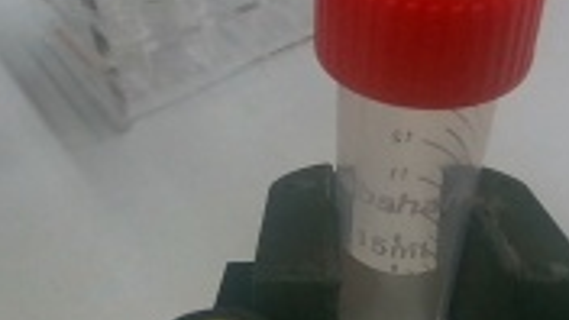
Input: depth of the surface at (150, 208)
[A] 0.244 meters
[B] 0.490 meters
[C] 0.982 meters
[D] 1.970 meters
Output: [A]
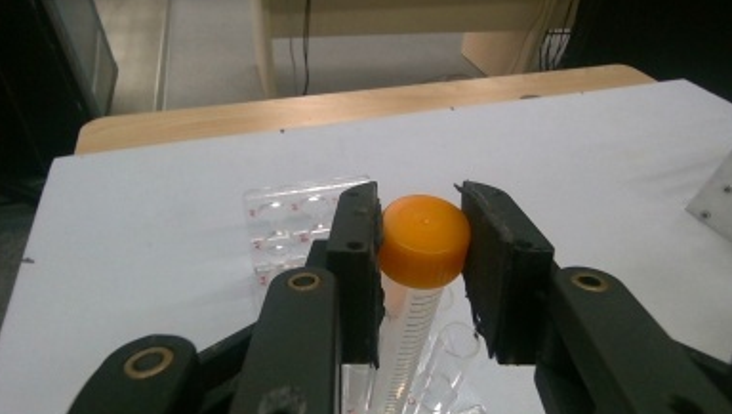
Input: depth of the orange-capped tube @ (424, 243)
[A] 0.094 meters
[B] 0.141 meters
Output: [A]
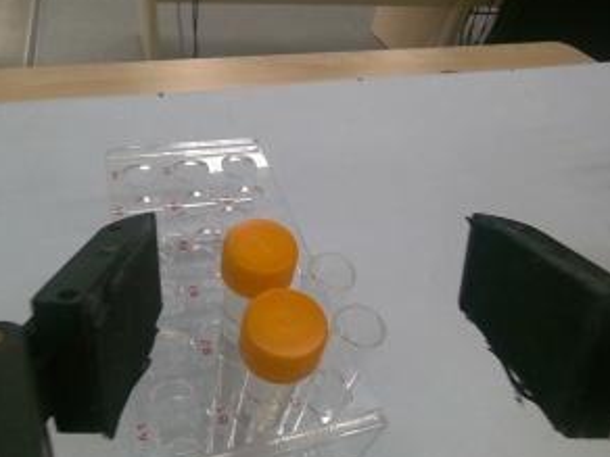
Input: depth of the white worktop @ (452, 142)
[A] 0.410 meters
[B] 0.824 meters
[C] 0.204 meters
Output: [A]
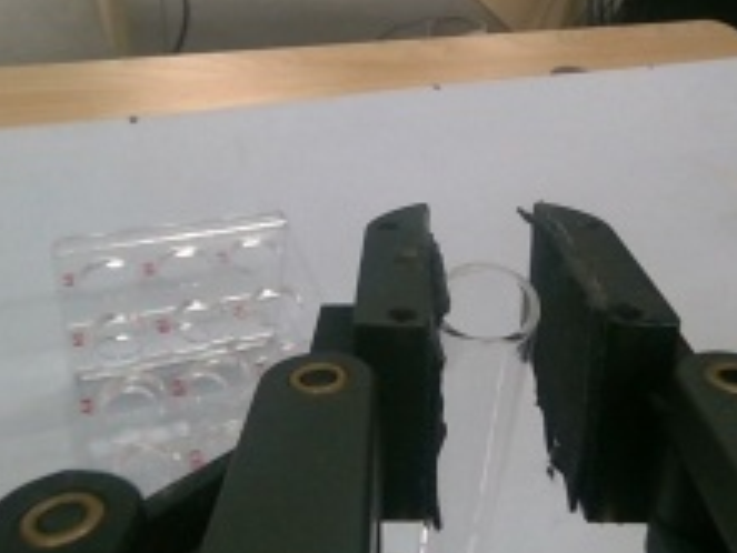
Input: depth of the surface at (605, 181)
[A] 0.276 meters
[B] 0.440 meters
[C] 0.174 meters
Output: [B]
